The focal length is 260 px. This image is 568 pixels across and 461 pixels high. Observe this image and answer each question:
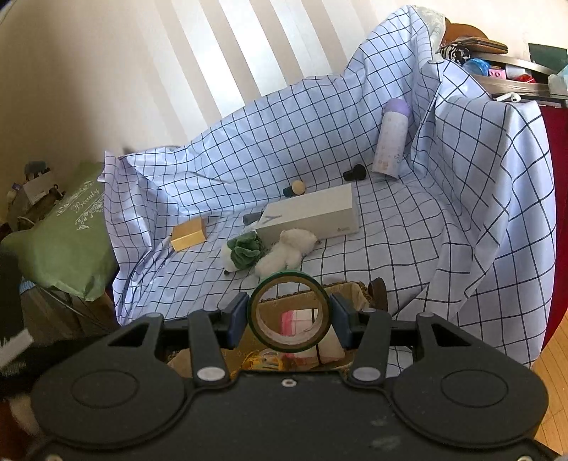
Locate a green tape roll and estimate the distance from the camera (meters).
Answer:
(288,312), 0.321 meters

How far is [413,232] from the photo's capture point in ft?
1.183

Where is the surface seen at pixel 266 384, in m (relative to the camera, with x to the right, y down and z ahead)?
(-0.006, 0.034, 0.053)

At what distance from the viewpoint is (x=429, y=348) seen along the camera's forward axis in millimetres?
62

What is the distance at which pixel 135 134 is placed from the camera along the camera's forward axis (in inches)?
26.82

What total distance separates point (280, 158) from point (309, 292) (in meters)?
0.401

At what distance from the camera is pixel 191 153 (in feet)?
2.211

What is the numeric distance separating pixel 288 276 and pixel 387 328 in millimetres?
58

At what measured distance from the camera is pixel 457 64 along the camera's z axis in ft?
0.984

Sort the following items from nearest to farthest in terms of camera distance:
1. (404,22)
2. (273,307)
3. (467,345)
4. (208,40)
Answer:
1. (467,345)
2. (273,307)
3. (404,22)
4. (208,40)

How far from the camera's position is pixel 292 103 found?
57.8 cm

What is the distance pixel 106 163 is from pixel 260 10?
0.577 meters

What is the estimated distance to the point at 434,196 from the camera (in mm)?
406

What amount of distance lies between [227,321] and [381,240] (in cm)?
31.6

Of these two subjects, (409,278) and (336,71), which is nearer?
(409,278)

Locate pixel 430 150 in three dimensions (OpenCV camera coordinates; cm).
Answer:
(26.4, -15.7, 43.8)

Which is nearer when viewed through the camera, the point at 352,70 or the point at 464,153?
the point at 464,153

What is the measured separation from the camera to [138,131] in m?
0.677
